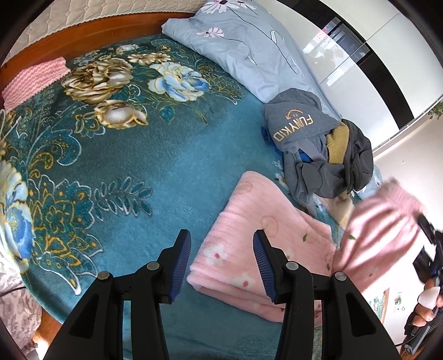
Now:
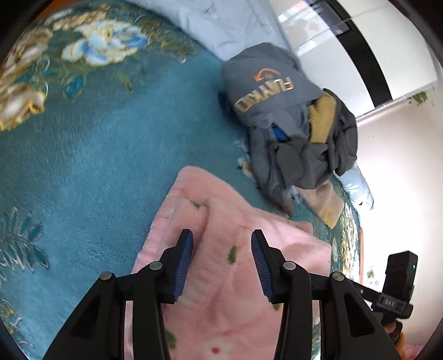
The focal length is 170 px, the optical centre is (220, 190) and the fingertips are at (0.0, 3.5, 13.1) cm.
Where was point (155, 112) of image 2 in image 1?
[222, 139]
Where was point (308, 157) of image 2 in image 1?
[324, 173]
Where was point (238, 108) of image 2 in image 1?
[275, 139]
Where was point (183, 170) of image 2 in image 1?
[246, 173]
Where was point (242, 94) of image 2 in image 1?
[278, 129]
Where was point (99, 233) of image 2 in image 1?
[191, 200]
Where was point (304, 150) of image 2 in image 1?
[322, 167]
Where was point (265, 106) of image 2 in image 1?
[293, 137]
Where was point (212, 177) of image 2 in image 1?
[265, 178]
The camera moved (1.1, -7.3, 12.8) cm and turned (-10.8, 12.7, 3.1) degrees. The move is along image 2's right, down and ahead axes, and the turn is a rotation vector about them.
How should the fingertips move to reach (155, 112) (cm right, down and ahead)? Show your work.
In image 1: (222, 139)
Lens distortion: too large to triangulate
Depth by eye: about 21.2 cm
Right of the camera: about -9.3 cm
Down from the camera: about -11.1 cm
Offset = (right, down, depth) - fingertips = (-9.3, -11.1, 21.2) - (0.0, 3.5, 13.1) = (-9.3, -14.6, 8.1) cm
If I closed now, would that point be between the fingertips? no
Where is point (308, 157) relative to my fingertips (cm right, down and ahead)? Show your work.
In image 1: (324, 173)
Lens distortion: too large to triangulate
Depth by eye: about 28.7 cm
Right of the camera: about 16.6 cm
Down from the camera: about -6.2 cm
Offset = (right, down, depth) - fingertips = (16.6, -6.2, 28.7) - (0.0, 3.5, 13.1) = (16.6, -9.7, 15.6) cm
If I closed now, would that point be between the fingertips? no
